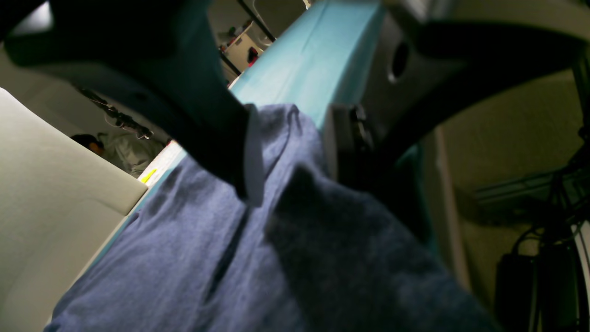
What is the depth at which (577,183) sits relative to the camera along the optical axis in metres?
0.588

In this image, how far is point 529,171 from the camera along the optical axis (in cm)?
69.3

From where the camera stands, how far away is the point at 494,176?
749mm

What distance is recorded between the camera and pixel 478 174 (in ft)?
2.572

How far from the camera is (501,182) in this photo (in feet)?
2.384

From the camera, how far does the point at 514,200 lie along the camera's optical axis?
67.5 cm

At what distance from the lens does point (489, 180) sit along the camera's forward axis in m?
0.751

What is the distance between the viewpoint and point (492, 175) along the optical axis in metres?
0.755

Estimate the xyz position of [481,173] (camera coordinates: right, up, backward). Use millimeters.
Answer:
(591, -25, -782)

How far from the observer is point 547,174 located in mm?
653
